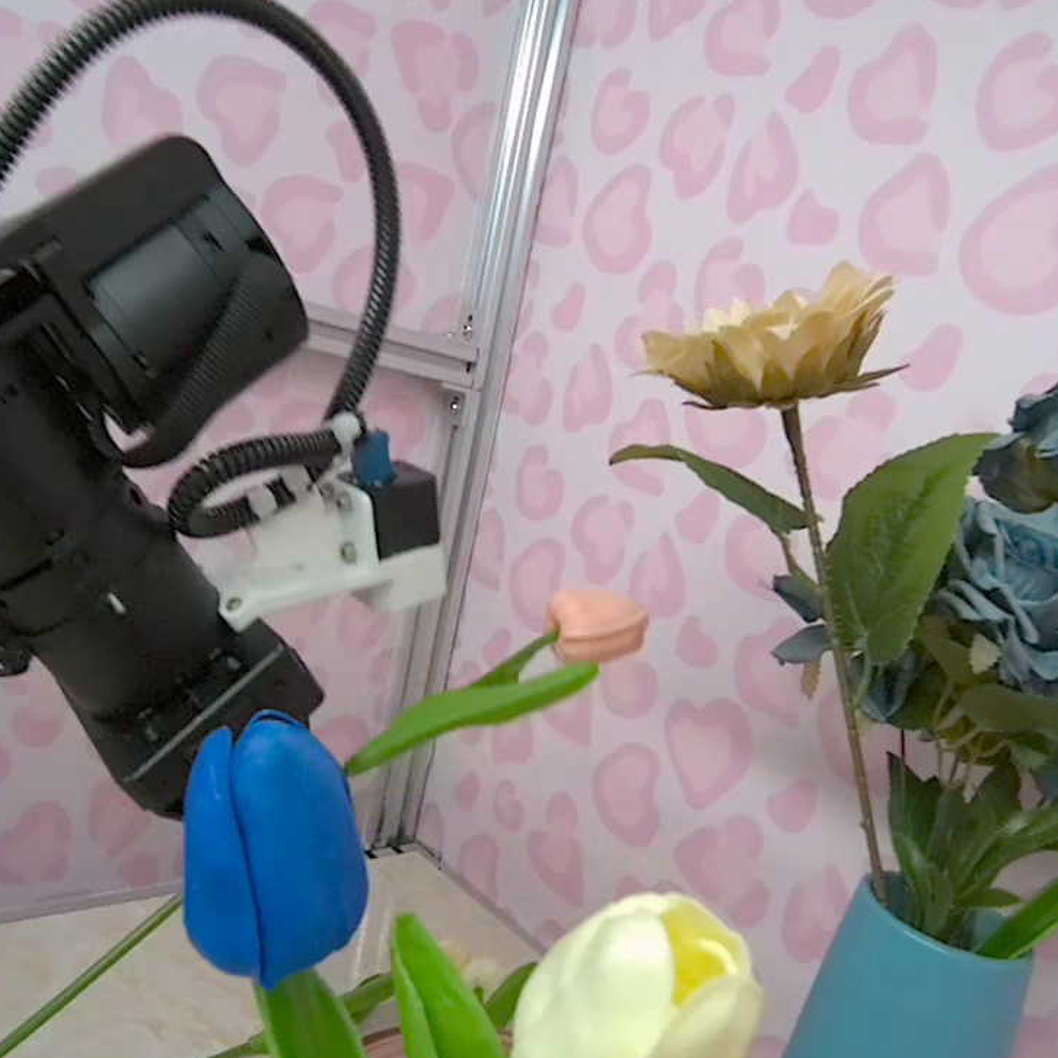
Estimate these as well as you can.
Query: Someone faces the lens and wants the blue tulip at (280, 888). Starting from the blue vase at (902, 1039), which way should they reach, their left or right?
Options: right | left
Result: right
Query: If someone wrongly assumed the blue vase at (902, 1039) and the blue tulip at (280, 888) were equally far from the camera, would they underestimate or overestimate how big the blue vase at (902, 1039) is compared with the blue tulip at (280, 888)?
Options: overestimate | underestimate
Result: underestimate
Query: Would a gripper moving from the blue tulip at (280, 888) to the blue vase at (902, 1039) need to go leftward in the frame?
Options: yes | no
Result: no
